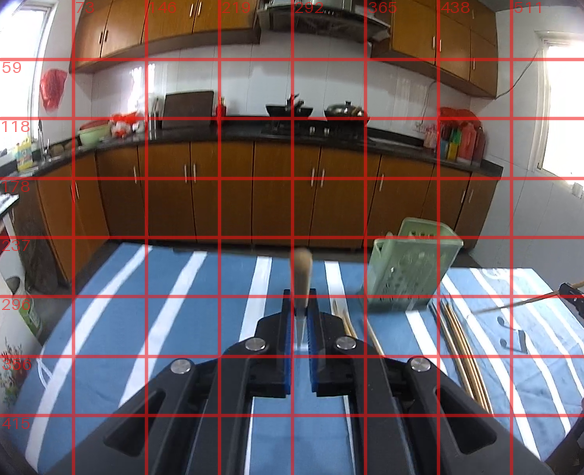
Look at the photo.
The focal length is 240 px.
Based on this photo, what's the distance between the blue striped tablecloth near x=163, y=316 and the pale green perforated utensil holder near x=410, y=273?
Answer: 1.3ft
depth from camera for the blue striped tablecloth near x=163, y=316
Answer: 1.0ft
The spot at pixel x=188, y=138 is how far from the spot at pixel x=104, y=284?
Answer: 3.8ft
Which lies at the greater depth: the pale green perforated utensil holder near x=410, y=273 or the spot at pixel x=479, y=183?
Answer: The spot at pixel x=479, y=183
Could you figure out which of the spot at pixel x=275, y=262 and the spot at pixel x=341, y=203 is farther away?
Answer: The spot at pixel x=341, y=203
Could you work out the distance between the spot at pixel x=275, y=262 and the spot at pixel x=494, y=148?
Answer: 7.3ft
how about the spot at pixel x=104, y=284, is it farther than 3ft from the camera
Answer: No
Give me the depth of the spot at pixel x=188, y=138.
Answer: 4.1ft
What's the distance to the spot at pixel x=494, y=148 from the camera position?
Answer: 4.8ft
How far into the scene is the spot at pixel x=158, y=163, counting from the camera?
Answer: 4.2ft
